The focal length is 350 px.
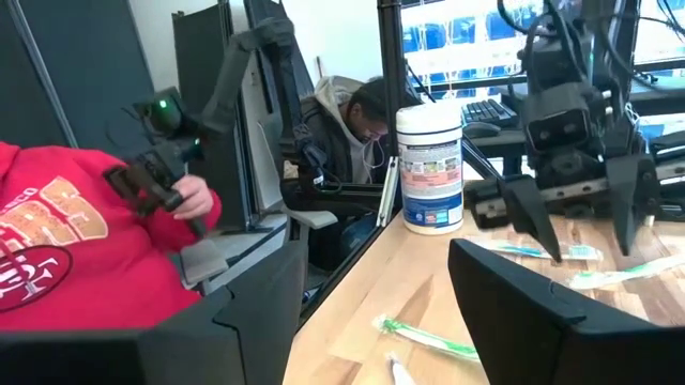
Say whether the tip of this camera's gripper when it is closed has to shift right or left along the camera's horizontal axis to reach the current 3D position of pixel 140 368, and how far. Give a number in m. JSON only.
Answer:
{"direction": "left", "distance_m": 0.032}

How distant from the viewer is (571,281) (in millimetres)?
439

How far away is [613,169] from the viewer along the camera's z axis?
0.273 m

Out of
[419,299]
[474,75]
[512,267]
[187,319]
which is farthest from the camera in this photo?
[474,75]

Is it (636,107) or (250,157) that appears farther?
(250,157)

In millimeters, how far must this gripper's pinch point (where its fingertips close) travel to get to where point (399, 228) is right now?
542

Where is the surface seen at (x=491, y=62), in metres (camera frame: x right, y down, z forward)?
(1.311, -1.191, 3.172)

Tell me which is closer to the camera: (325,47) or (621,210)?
(621,210)

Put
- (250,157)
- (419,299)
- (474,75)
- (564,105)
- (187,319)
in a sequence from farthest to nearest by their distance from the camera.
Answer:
(474,75), (250,157), (419,299), (564,105), (187,319)

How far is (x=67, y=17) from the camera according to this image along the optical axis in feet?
5.097

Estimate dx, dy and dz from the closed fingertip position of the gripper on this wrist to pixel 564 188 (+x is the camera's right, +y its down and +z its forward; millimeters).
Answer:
(180, -21, 196)

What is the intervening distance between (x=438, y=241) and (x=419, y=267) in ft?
0.284

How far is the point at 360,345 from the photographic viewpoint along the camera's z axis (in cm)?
38.3

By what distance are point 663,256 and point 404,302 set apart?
14.05 inches

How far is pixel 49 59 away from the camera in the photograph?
4.856 ft

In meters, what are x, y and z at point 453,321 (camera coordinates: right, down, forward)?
(0.120, 0.150, 0.400)

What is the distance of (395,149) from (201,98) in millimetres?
2262

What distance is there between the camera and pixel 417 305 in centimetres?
43.4

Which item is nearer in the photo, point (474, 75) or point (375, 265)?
point (375, 265)

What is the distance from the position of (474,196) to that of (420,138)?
0.228 meters

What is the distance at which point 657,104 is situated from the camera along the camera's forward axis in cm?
86.3

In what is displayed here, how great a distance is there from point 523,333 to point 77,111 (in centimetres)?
202.2

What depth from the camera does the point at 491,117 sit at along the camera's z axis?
3.396 feet

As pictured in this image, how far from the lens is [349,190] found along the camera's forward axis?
32.62 inches

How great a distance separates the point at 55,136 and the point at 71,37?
467mm

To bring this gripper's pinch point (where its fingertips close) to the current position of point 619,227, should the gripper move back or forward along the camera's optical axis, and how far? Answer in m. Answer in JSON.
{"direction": "forward", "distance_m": 0.143}

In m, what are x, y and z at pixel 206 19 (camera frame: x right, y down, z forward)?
(-1.017, -1.223, 2.440)
